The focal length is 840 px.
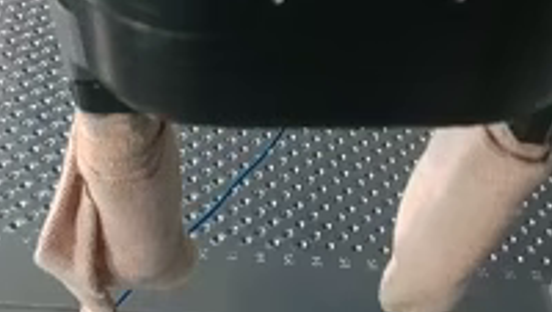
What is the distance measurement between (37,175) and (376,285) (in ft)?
0.844

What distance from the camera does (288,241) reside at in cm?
59.3

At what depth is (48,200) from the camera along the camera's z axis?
59.0 cm

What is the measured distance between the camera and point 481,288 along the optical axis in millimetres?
586

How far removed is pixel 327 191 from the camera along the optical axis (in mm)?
640

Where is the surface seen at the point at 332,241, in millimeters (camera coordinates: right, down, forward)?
(41, 61, 600)

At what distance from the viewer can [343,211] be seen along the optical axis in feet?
2.056

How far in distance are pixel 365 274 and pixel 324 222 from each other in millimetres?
55

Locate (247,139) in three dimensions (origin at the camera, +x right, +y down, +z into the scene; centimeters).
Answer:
(-2.3, -1.3, 67.5)

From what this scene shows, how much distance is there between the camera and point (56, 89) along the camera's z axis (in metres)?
0.688

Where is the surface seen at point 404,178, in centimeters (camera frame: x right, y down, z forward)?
(10.1, 1.8, 66.5)

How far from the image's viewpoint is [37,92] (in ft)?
2.238

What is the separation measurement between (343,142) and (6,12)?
33.0 cm

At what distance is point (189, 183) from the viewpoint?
62.5 cm

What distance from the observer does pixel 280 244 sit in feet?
1.936
